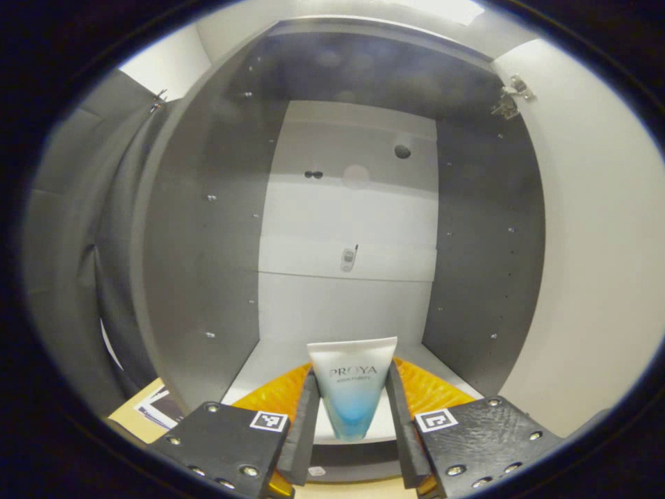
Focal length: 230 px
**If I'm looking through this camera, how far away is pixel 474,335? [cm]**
26.3 centimetres.

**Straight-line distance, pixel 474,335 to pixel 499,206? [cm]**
Roughly 22.2 centimetres.

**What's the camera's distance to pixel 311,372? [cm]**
Around 11.6 centimetres.

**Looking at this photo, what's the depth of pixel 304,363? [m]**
Roughly 0.338 metres from the viewpoint.

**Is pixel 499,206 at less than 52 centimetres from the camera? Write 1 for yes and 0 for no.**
1

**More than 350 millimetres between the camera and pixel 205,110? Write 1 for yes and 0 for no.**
0

